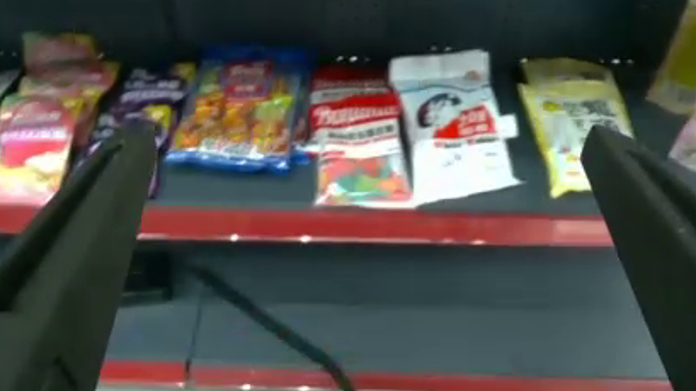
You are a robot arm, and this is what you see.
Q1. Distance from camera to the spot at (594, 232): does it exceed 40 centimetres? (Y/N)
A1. Y

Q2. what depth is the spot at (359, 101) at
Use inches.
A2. 29.2 inches

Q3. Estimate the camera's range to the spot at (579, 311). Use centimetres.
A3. 103.1 centimetres

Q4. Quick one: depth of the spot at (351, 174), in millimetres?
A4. 693 millimetres

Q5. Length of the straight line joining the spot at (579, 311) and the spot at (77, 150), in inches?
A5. 34.4 inches

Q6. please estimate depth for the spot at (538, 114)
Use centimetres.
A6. 75.5 centimetres

